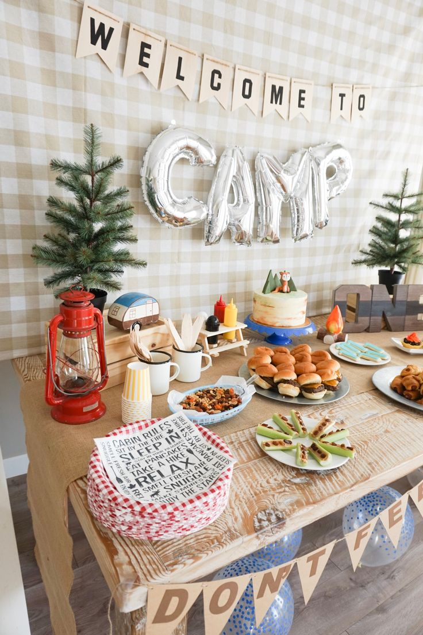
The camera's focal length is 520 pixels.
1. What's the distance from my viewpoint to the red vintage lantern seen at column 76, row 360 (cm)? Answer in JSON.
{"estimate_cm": 110.5}
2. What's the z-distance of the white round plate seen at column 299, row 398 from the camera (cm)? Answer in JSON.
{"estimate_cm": 123.0}
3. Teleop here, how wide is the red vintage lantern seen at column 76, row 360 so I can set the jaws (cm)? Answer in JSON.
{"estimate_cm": 12.1}
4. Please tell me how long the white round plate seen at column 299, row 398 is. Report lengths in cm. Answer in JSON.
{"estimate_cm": 26.3}
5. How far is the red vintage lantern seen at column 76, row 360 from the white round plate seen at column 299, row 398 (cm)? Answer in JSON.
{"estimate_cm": 51.6}
